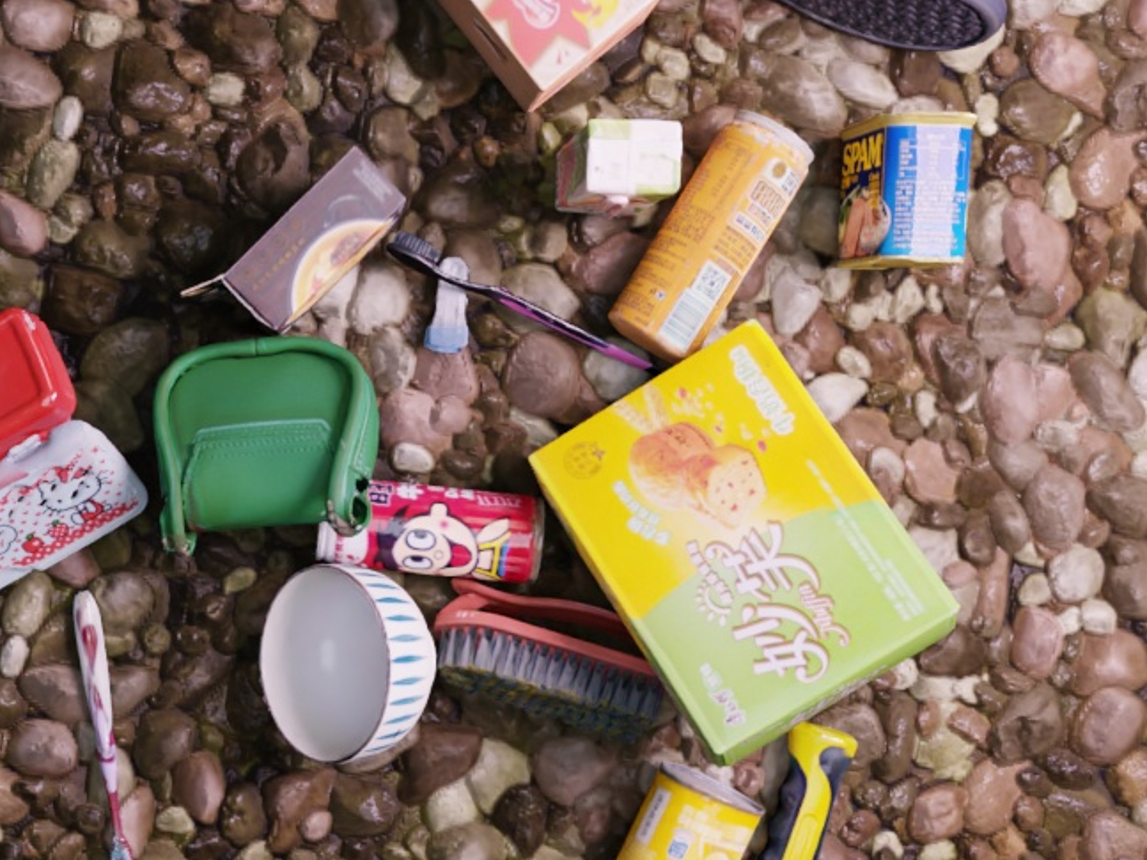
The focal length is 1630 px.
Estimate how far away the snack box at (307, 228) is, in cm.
92.8
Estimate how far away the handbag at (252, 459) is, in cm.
93.1
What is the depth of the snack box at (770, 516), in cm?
93.5
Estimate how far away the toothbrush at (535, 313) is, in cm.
97.9
